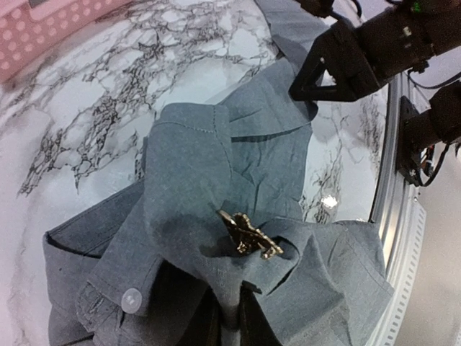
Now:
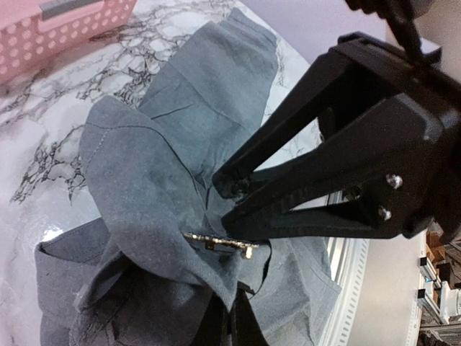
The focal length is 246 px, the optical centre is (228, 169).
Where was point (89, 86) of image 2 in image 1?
[96, 67]
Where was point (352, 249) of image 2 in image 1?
[406, 231]
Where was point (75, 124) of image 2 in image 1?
[82, 107]
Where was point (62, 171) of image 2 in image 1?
[68, 159]
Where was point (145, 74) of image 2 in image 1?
[158, 47]
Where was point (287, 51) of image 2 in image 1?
hidden
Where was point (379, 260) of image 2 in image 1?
[435, 244]
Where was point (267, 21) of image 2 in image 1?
out of view
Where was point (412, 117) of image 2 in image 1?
on the gripper
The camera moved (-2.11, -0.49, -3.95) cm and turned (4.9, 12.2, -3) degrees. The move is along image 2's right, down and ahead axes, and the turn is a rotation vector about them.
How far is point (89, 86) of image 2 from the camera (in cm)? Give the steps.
Match in image 1: (96, 67)
Lens distortion: too large to triangulate
Depth by eye ≈ 22.3 cm
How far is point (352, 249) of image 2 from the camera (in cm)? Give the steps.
Match in image 1: (406, 231)
Lens distortion: too large to triangulate
Depth by eye ≈ 38.5 cm
